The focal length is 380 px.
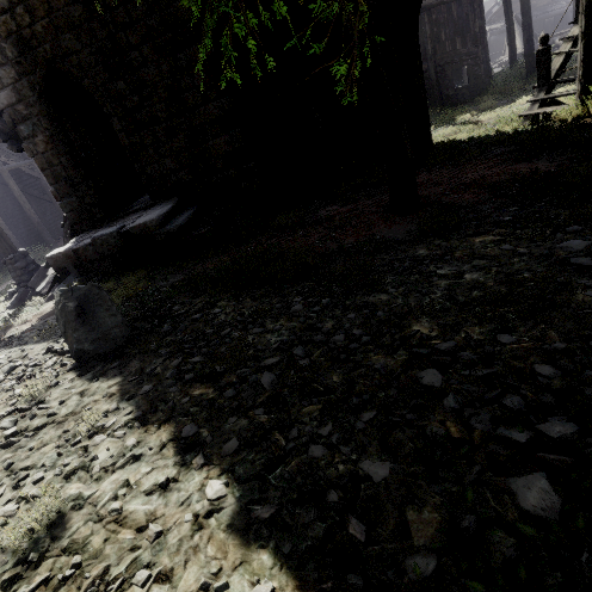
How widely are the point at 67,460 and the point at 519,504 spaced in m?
3.26

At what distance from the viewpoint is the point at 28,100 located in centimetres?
1029

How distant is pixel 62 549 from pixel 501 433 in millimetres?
2776

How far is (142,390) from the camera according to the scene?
3.76 m

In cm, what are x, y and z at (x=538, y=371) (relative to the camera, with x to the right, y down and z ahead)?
(166, 53, 266)

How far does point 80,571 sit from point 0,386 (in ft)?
13.0

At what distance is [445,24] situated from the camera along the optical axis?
21076 millimetres

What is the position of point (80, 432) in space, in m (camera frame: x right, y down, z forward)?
(-1.94, 1.24, 3.29)

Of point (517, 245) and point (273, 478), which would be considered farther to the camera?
point (517, 245)

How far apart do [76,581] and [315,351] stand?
7.94 ft

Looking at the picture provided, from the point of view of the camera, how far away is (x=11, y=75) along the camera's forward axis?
1004 centimetres

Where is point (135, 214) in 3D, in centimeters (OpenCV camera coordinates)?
(-473, -235, 1122)

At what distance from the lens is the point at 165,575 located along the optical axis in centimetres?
195

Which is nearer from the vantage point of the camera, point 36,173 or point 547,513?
point 547,513

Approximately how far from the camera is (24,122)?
10539mm

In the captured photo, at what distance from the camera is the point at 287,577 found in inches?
71.1

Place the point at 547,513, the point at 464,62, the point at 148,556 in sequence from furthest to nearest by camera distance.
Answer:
1. the point at 464,62
2. the point at 148,556
3. the point at 547,513

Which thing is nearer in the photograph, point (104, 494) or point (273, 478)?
point (273, 478)

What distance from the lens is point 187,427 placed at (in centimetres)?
301

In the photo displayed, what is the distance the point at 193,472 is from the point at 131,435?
0.90 meters

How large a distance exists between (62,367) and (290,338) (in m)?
3.26

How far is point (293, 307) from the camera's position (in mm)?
4615

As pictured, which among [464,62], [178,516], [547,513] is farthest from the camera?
[464,62]
